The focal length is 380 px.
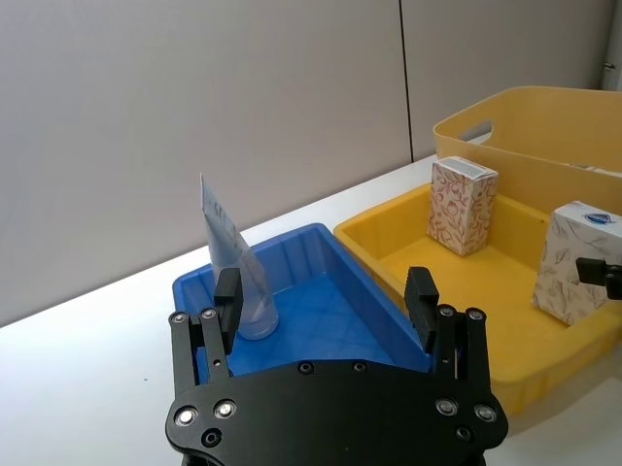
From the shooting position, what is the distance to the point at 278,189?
582mm

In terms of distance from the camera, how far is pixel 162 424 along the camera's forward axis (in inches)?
13.35

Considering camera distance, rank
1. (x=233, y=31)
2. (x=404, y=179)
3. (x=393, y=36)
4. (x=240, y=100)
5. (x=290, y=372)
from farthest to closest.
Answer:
1. (x=404, y=179)
2. (x=393, y=36)
3. (x=240, y=100)
4. (x=233, y=31)
5. (x=290, y=372)

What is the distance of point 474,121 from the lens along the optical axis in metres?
0.489

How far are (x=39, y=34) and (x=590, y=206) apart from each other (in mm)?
536

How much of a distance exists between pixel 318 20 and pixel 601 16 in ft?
1.814

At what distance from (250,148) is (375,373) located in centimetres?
44.8

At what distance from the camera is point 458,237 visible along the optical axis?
0.423m

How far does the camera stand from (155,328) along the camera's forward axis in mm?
443

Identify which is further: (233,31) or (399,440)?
(233,31)

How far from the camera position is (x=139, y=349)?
1.375ft

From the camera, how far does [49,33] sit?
0.375 metres

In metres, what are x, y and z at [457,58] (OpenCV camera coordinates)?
(0.233, -0.277, 0.603)

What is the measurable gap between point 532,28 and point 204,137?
56.7 centimetres

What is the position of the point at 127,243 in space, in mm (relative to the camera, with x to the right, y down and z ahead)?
(-246, 13, 514)

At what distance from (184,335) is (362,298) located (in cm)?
22.7

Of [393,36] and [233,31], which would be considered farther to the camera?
[393,36]

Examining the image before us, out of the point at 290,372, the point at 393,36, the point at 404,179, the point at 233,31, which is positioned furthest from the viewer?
the point at 404,179

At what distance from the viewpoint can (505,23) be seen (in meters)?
0.606

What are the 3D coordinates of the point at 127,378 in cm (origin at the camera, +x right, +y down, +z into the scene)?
(-18.7, 14.9, 38.9)

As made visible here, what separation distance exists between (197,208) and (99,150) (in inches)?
5.60

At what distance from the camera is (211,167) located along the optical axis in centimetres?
51.7

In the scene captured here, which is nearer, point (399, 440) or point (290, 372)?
point (399, 440)
